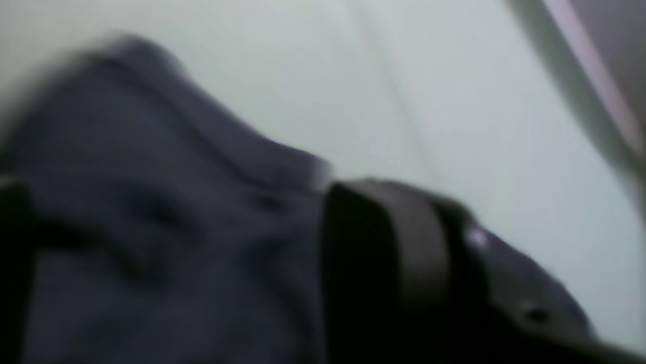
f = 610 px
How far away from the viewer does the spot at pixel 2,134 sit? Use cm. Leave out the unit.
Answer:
17.9
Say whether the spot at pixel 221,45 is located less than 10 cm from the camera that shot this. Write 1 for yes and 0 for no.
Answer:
0
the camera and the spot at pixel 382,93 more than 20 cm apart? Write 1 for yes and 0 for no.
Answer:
1
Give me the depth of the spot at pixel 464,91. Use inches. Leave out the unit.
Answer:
17.8
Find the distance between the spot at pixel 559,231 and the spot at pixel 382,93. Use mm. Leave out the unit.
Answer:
220
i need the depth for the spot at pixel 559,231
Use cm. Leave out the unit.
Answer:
50.9
